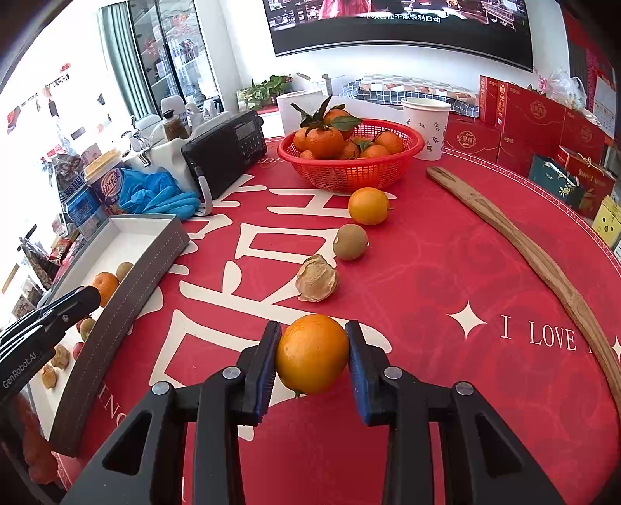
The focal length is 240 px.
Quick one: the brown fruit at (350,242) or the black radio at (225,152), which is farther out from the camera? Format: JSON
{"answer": "black radio"}
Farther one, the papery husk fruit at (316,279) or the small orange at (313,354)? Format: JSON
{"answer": "papery husk fruit"}
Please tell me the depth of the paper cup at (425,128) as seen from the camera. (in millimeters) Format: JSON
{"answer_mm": 251}
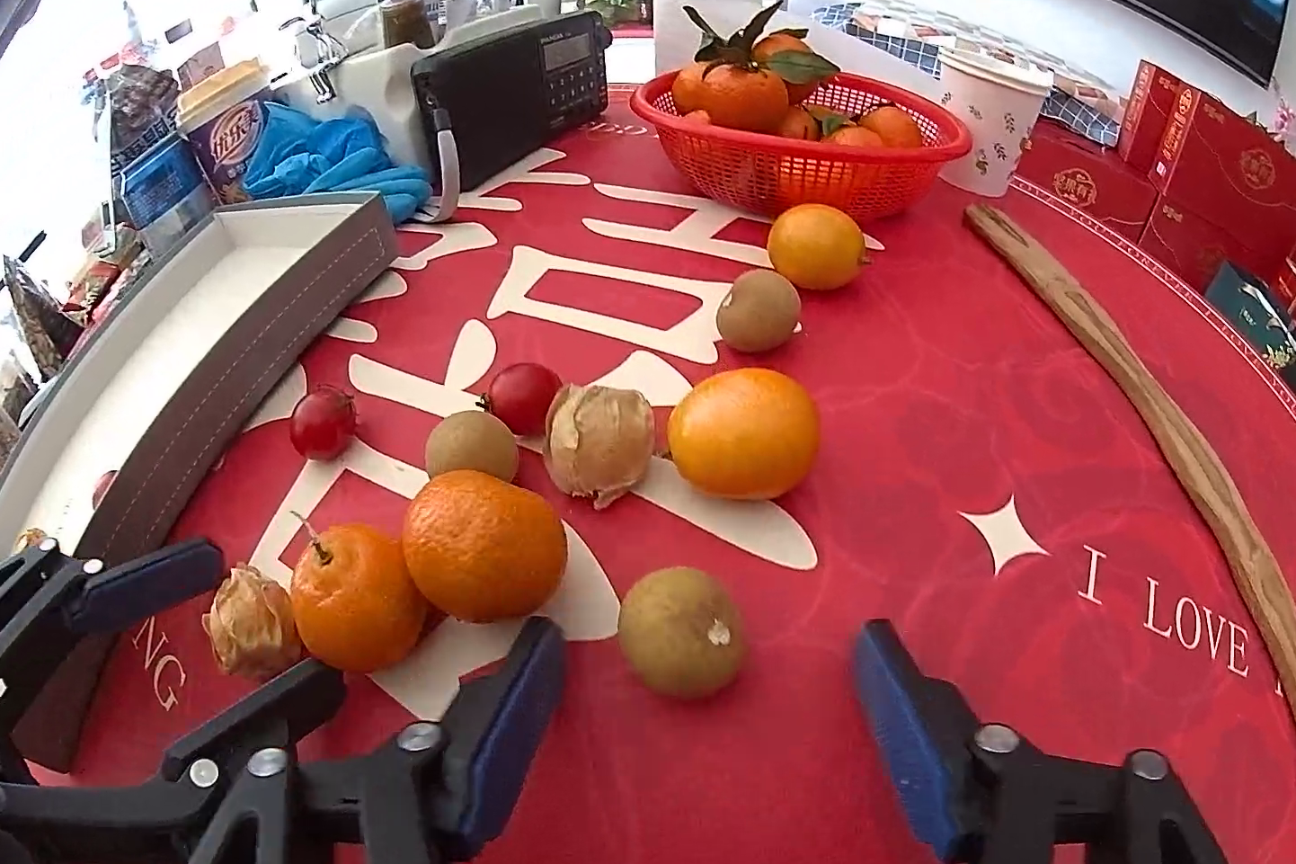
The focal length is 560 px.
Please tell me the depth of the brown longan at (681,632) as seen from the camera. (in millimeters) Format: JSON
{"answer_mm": 103}
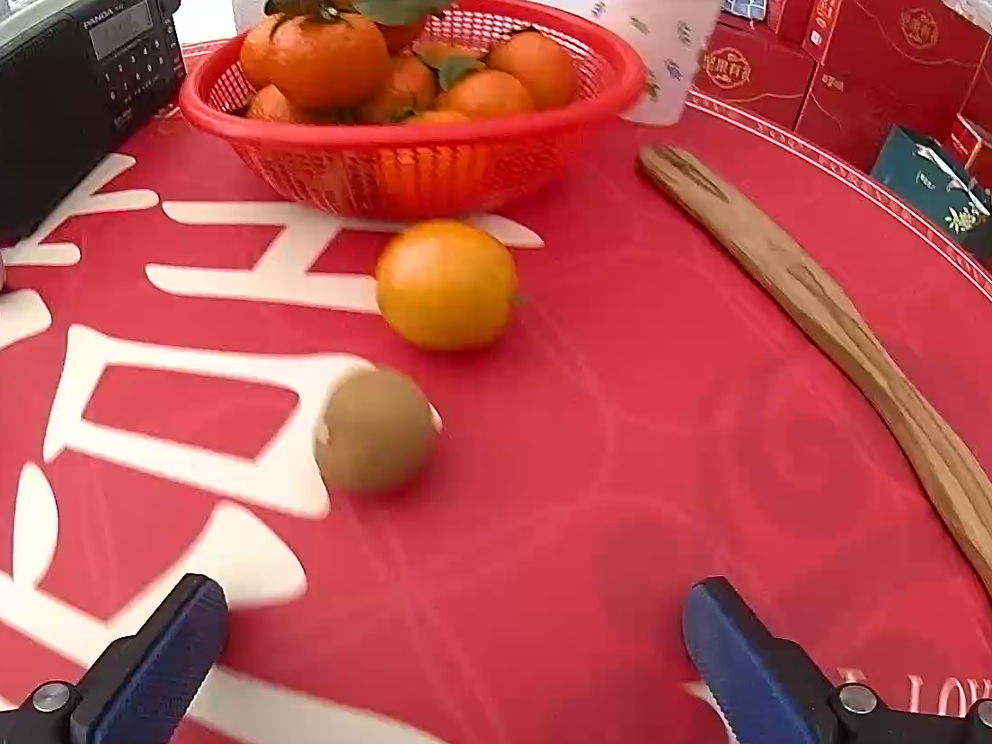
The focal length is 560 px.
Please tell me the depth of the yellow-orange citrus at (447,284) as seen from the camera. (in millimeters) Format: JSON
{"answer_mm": 127}
